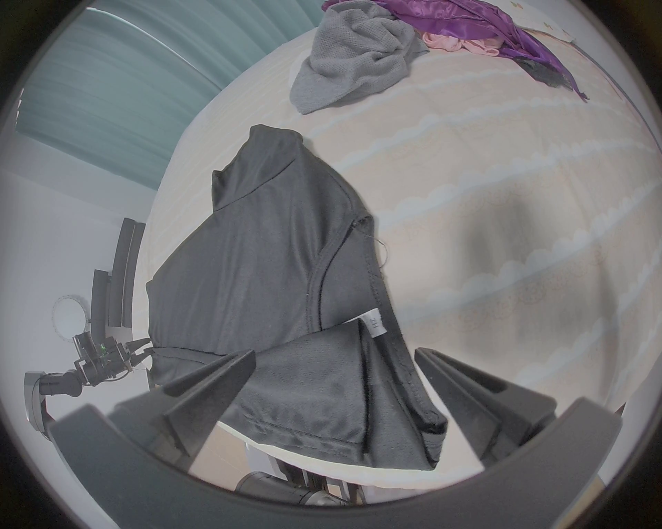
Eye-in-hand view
(1) When you look at this photo, can you tell me which of the two, pixel (293, 271) or pixel (221, 175), is positioned farther away from the camera that took it?
Solution: Pixel (221, 175)
(2) Estimate how far from the lens pixel (368, 343) is.
Solution: 12.4 cm
(3) I'd like the distance from the camera to pixel (188, 268).
Solution: 26.6 cm
